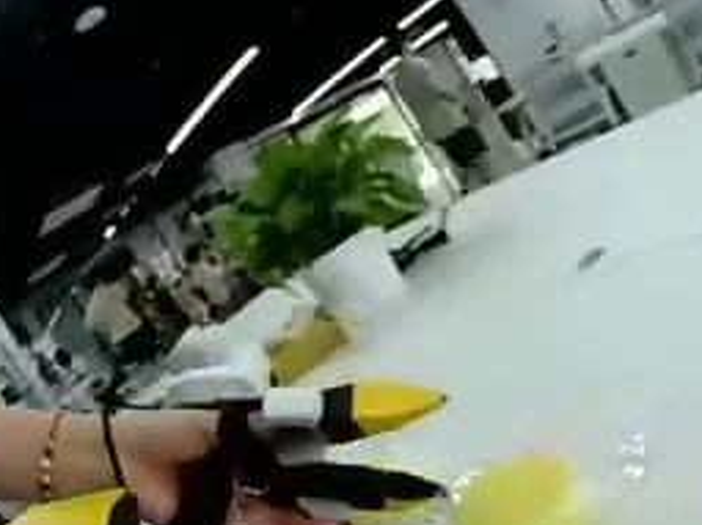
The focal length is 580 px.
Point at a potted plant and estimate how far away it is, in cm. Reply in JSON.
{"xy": [320, 207], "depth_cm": 89.3}
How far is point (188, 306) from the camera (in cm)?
543.2
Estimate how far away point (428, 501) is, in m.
0.34
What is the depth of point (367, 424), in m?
0.29
